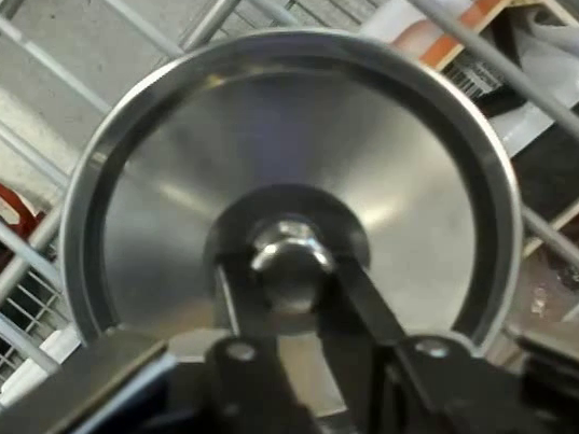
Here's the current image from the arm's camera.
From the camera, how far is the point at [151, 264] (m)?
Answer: 0.186 metres.
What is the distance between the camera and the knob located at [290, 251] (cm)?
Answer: 17.4 centimetres.
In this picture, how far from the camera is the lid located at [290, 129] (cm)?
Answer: 18.6 centimetres.
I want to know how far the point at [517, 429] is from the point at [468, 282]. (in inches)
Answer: 3.9 inches.
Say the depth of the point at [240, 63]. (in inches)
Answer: 7.1 inches.
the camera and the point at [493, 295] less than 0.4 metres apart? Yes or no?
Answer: Yes.
